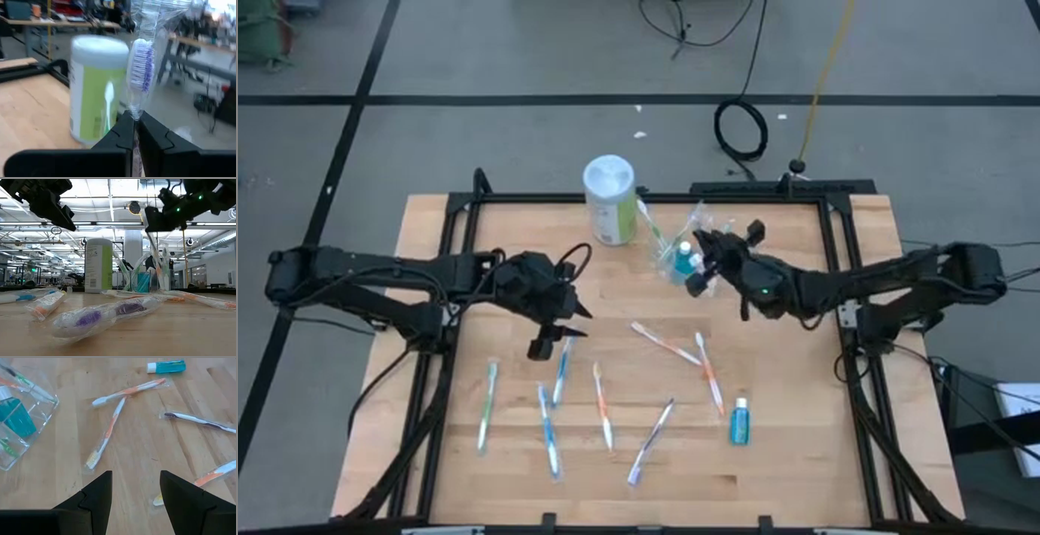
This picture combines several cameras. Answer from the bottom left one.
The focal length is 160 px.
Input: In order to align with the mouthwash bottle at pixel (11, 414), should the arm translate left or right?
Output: Left
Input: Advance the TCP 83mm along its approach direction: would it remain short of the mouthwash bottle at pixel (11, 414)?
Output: Yep
